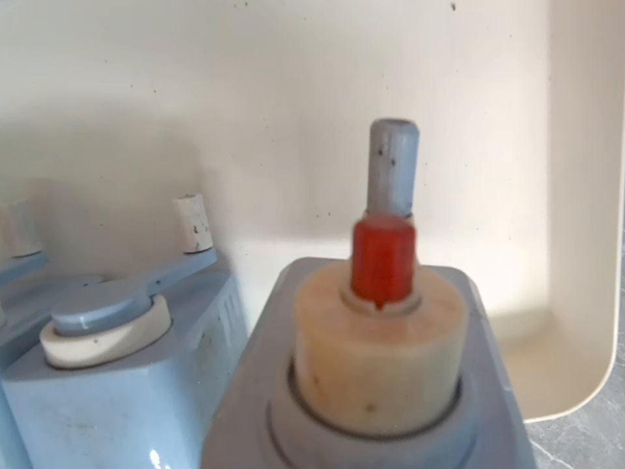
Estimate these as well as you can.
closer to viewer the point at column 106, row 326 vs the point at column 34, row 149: the point at column 106, row 326
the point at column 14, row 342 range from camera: 144 millimeters
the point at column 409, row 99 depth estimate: 180 millimeters
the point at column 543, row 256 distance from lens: 191 millimeters
